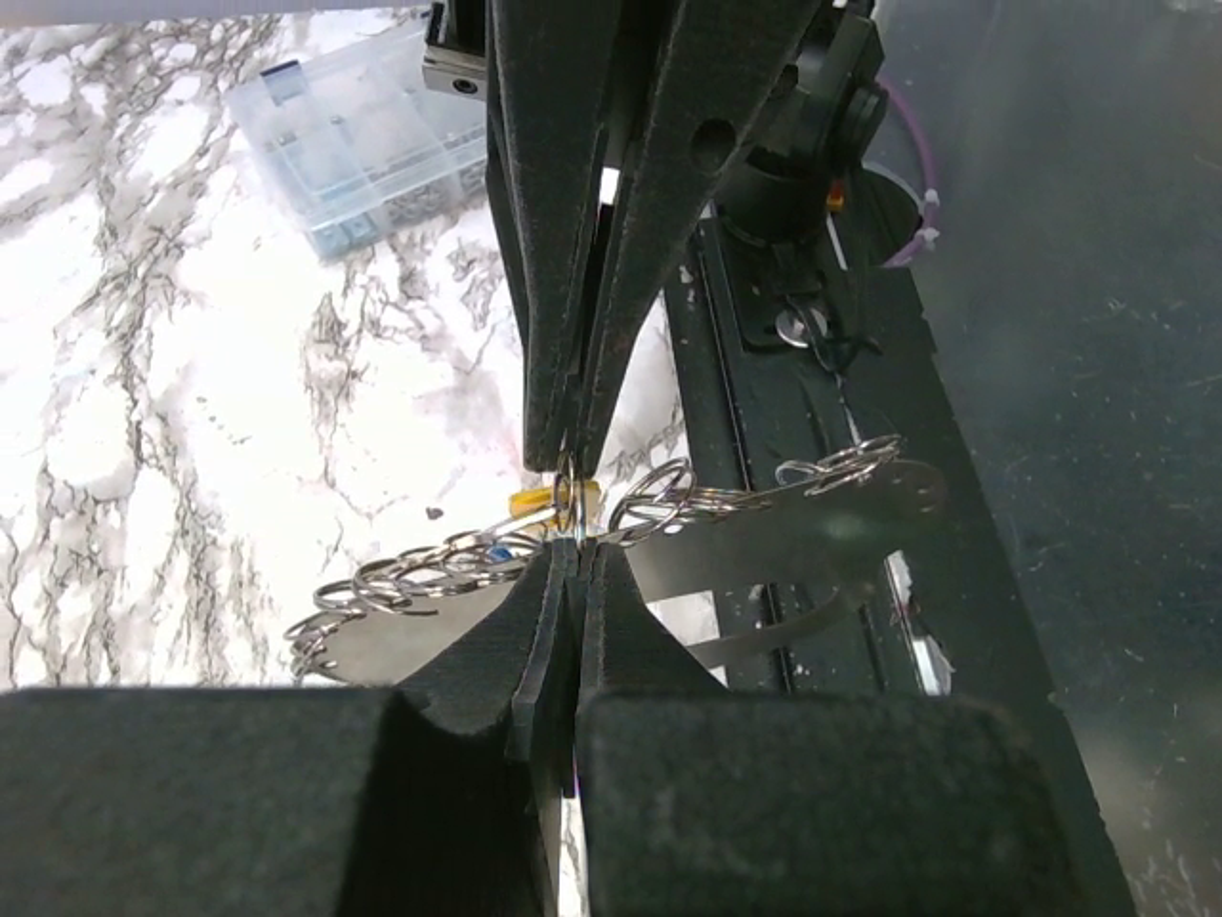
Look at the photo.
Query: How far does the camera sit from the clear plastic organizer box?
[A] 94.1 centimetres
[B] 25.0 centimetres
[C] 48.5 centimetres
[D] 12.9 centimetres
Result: C
